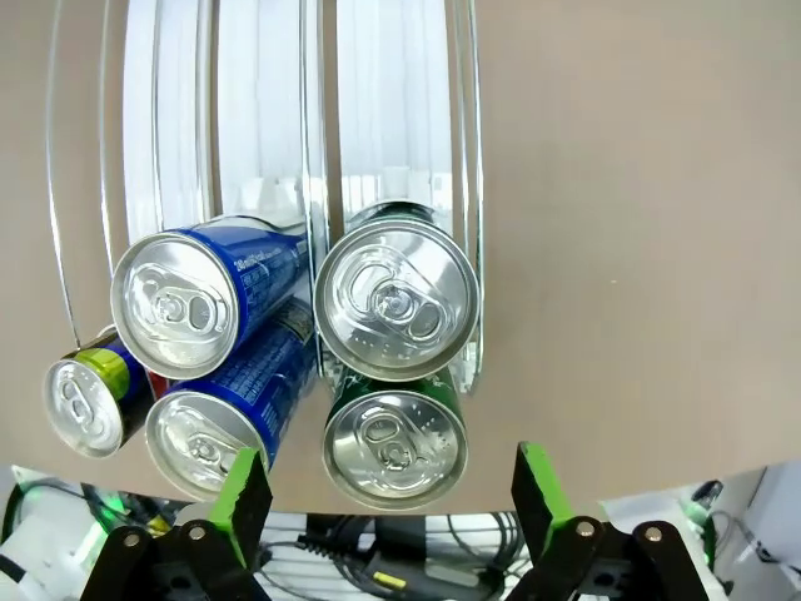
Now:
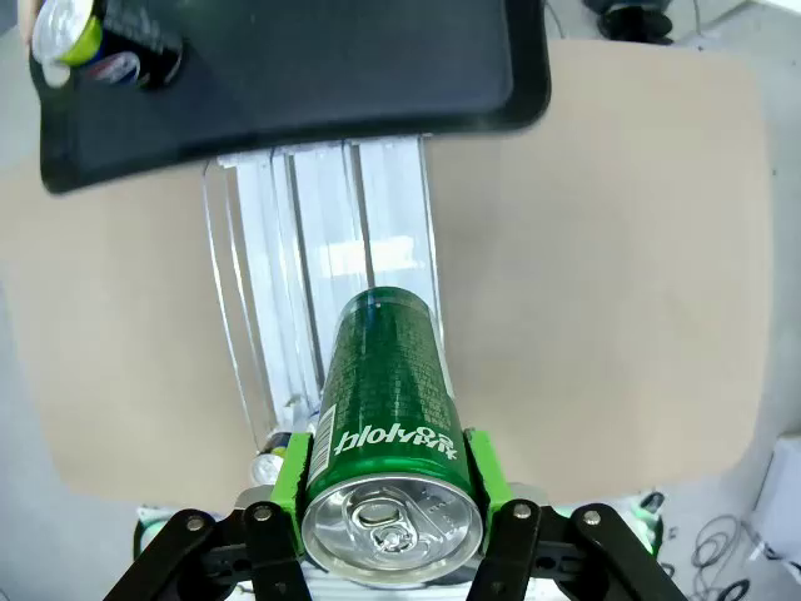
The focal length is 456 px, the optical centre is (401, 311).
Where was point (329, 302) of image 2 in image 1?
[248, 84]
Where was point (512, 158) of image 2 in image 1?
out of view
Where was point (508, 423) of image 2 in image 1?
[567, 347]
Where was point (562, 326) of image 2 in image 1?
[668, 171]
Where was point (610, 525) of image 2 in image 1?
on the gripper
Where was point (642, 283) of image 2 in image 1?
[771, 132]
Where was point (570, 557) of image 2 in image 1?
on the gripper
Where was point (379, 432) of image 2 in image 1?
moved
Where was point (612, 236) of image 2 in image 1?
[731, 48]
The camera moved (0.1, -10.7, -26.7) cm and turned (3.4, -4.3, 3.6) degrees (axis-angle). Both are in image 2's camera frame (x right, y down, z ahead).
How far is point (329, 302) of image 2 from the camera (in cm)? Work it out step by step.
In image 1: (248, 84)
Lens distortion: too large to triangulate
Depth by eye ≈ 52.4 cm
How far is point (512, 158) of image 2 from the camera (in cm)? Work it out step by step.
In image 1: out of view, so can't triangulate
Depth by eye ≈ 47.9 cm
